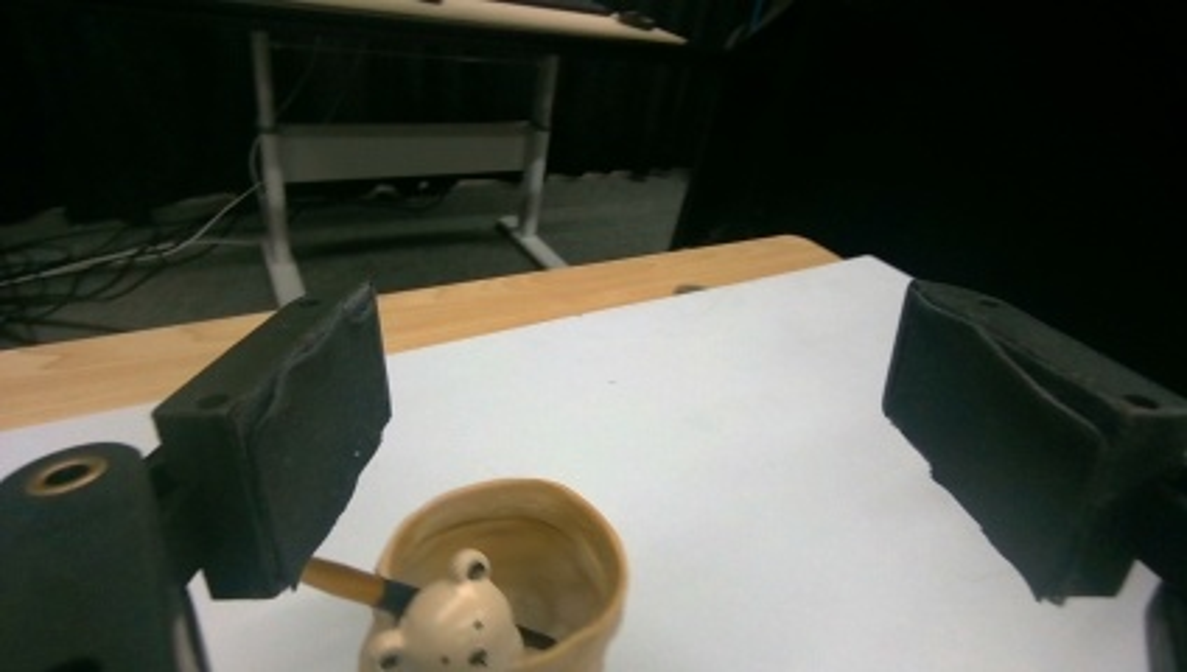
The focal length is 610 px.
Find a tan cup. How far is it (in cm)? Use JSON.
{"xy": [522, 519], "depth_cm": 22.3}
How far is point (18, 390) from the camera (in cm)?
33.3
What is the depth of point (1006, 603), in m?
0.311
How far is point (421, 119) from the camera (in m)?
1.921
